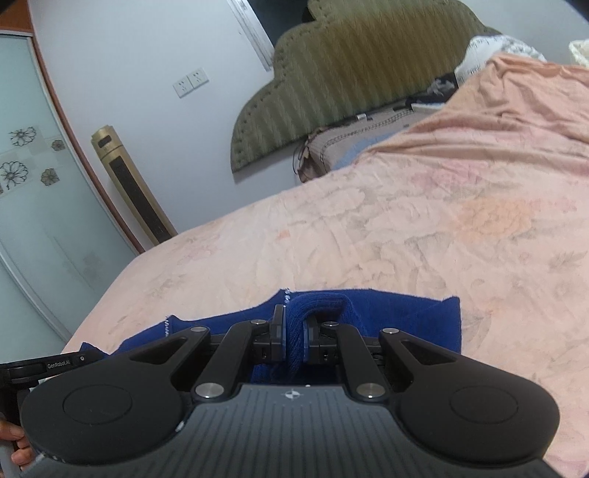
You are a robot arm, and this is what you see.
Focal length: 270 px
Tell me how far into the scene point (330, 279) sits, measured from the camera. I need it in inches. around 11.6 inches
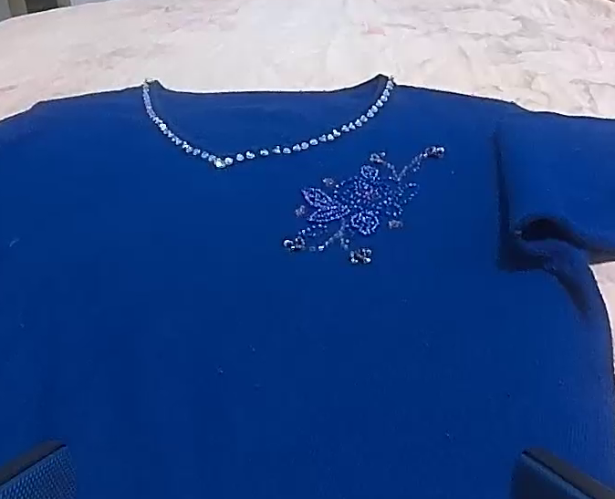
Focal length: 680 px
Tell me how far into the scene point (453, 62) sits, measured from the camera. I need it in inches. around 20.9 inches
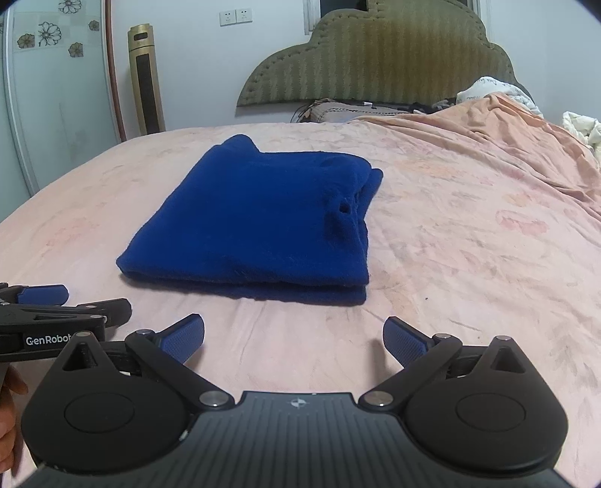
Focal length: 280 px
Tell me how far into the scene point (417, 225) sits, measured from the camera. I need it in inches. around 10.6 inches
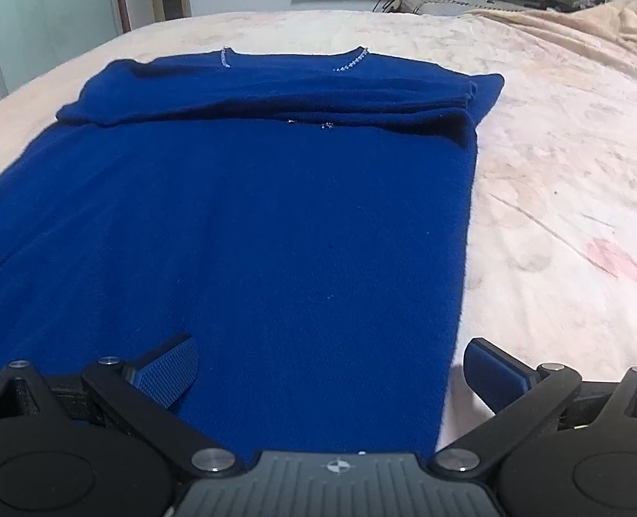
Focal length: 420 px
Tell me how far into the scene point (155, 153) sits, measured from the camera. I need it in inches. around 11.7 inches
